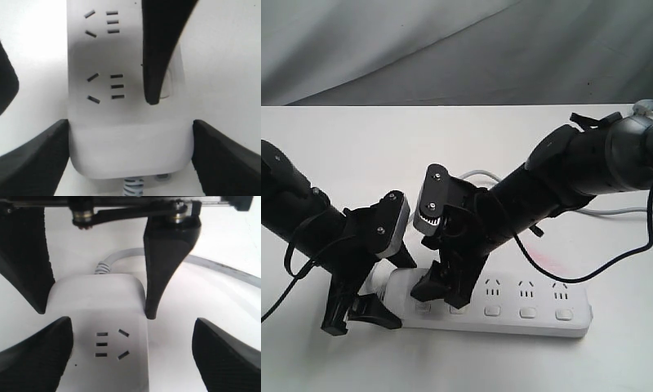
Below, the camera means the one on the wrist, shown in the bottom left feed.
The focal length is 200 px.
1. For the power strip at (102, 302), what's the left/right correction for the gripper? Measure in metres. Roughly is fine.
left by 0.02
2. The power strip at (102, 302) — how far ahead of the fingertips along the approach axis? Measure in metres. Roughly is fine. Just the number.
0.03
